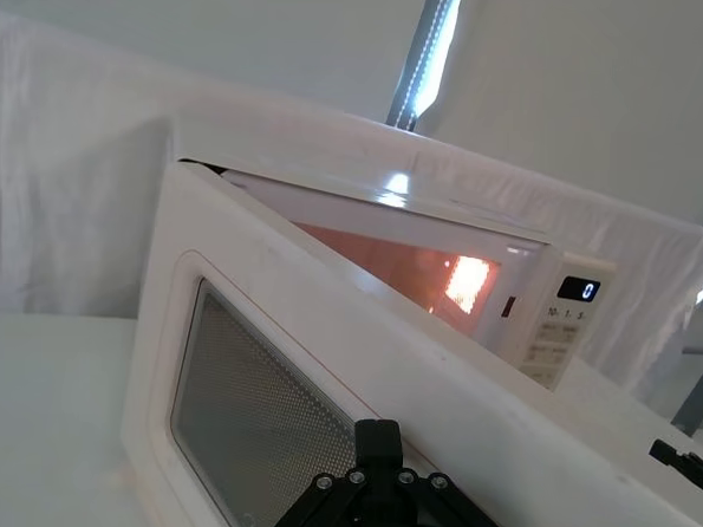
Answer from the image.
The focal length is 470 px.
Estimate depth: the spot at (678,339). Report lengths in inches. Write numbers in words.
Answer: fifty-two inches
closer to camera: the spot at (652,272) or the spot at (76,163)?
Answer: the spot at (76,163)
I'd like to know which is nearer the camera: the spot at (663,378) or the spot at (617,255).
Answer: the spot at (617,255)
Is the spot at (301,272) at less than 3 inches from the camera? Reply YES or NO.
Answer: NO
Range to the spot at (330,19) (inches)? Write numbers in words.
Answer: thirty-two inches
